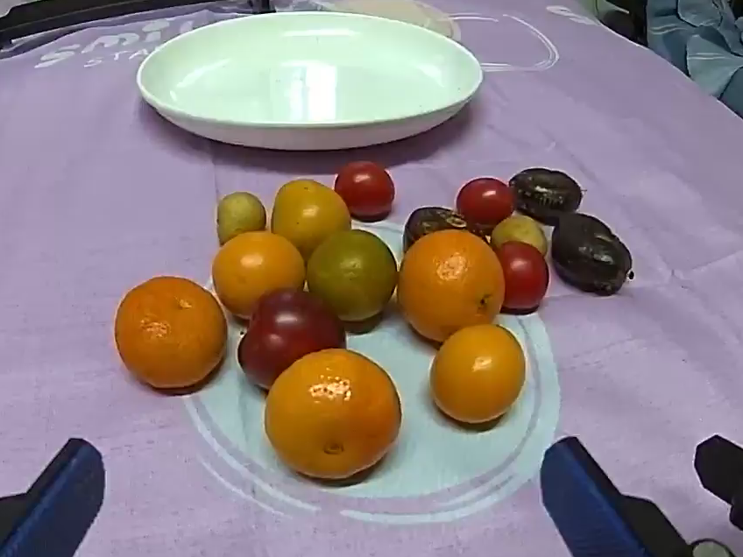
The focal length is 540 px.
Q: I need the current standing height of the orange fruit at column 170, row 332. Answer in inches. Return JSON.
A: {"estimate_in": 1.2}
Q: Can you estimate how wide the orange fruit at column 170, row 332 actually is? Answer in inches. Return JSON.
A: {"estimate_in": 1.7}
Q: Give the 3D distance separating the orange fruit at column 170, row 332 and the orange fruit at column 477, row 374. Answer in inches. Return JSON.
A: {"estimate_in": 4.3}
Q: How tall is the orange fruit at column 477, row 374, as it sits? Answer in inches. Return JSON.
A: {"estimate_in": 1.1}
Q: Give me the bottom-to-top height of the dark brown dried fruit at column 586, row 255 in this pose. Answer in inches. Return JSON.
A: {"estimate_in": 0.8}
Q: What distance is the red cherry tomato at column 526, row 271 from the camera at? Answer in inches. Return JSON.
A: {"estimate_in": 8.8}
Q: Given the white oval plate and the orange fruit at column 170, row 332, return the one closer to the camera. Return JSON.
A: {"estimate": "orange fruit"}
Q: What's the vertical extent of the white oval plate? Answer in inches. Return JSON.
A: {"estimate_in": 1.3}
